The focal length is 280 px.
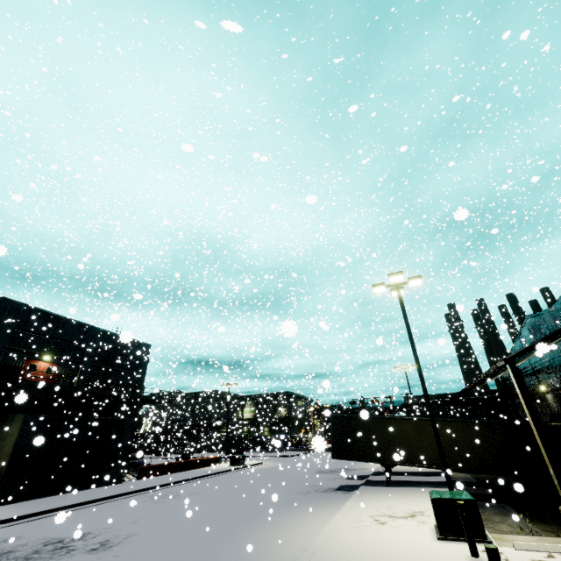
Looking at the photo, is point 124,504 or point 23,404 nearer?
point 124,504

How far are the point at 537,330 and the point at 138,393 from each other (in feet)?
137

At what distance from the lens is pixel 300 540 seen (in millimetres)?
10070

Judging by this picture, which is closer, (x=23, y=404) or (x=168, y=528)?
(x=168, y=528)

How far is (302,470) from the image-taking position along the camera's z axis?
29500 mm

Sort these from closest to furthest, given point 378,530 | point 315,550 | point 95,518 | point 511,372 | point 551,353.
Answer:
1. point 315,550
2. point 378,530
3. point 511,372
4. point 95,518
5. point 551,353

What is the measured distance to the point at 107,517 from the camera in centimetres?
1420

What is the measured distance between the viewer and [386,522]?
10.7 meters

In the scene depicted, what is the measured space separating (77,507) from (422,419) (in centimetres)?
2142

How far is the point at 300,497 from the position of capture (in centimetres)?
1691

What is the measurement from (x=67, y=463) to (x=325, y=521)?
19.9 metres

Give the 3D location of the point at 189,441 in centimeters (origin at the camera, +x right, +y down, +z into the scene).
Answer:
(-1931, 3423, 5969)

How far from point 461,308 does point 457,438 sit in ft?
54.6

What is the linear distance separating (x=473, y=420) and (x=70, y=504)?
80.1ft

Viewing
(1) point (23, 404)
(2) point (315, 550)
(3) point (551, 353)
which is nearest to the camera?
(2) point (315, 550)

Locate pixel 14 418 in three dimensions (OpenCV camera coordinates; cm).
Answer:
(-1812, 941, 1911)

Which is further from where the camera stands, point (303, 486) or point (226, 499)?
point (303, 486)

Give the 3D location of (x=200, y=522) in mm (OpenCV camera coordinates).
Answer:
(-3621, 10943, 12664)

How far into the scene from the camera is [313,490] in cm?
1883

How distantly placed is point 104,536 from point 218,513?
5066mm

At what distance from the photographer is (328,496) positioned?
16828 millimetres

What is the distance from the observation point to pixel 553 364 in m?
19.5

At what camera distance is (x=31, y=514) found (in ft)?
47.6
